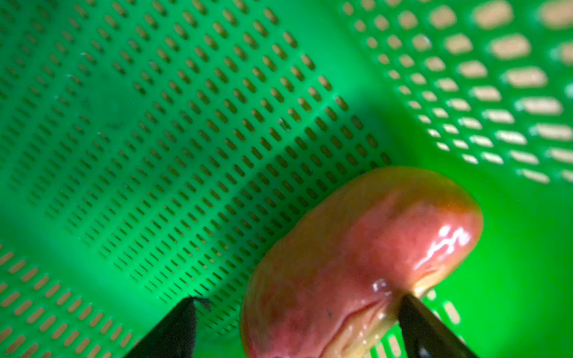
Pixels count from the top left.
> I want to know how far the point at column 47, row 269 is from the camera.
Around 15.1 centimeters
